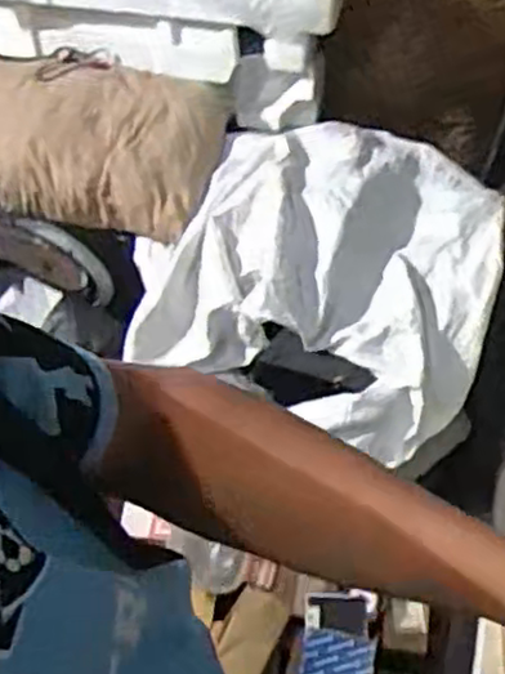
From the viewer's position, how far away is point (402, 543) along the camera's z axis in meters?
0.42

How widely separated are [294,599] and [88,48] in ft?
3.28

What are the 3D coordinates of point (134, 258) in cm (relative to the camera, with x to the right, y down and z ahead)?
(-19.1, -12.8, 139.2)

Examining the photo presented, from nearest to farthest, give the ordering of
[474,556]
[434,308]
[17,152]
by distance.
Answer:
[474,556] → [434,308] → [17,152]

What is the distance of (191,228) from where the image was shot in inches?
51.55

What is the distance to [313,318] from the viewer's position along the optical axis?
121.3 cm

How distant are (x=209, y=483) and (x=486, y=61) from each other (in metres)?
1.27

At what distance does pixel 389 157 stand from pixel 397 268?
0.18 metres

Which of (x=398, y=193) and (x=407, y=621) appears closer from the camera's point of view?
(x=398, y=193)

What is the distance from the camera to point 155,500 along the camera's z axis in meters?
0.48

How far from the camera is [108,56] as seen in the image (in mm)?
1422

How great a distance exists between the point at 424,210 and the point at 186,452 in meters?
0.89

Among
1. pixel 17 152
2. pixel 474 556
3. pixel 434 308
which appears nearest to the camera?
pixel 474 556

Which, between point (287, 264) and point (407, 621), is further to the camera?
point (407, 621)

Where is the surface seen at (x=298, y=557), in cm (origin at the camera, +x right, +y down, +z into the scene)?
(2.4, 11.4, 45.2)

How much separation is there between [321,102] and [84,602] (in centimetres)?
135.7

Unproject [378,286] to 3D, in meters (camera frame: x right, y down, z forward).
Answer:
(0.181, -0.073, 1.238)

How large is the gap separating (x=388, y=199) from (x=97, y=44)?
0.60 m

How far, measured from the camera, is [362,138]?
1.33 meters

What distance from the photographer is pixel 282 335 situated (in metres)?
1.22

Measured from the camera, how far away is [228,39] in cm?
139.8

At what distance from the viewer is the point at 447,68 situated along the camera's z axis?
1.51 m
